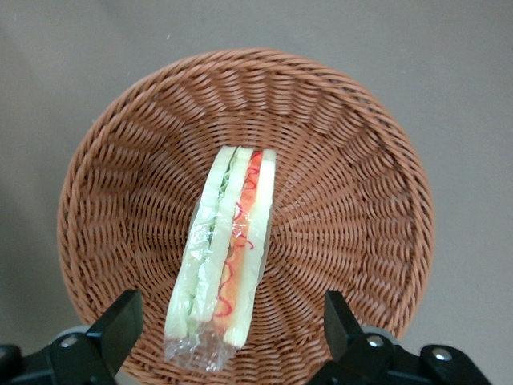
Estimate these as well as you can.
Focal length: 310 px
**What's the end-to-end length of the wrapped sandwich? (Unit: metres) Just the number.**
0.155

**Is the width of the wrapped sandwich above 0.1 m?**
nope

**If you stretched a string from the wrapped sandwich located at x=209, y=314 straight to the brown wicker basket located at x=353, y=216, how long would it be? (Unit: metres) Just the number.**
0.163

